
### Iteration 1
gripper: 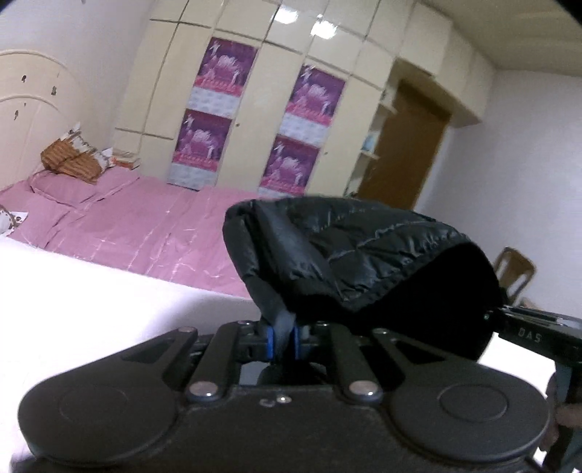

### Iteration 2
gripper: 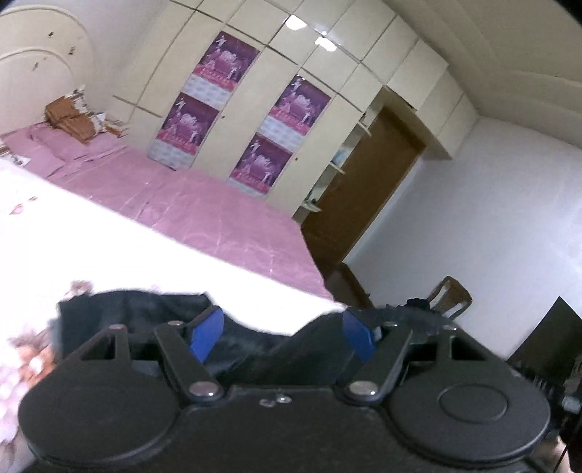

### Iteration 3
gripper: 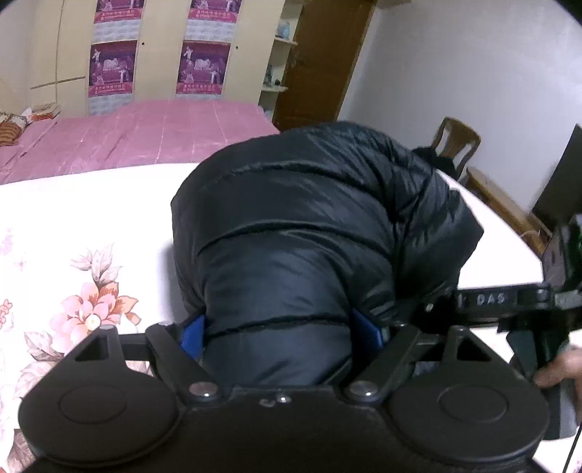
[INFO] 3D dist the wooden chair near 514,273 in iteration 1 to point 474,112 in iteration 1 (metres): 1.73
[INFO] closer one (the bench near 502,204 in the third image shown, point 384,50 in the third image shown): bench near 502,204 in the third image shown
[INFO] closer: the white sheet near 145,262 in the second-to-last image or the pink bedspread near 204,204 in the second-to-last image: white sheet
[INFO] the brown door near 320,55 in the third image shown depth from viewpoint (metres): 2.28
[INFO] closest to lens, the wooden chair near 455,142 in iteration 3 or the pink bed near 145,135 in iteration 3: pink bed
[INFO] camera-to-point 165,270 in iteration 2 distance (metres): 0.43
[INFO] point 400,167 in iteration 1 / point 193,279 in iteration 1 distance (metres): 2.77
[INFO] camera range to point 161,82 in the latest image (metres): 1.60
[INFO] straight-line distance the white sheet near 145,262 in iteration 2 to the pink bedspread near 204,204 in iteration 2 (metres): 1.06
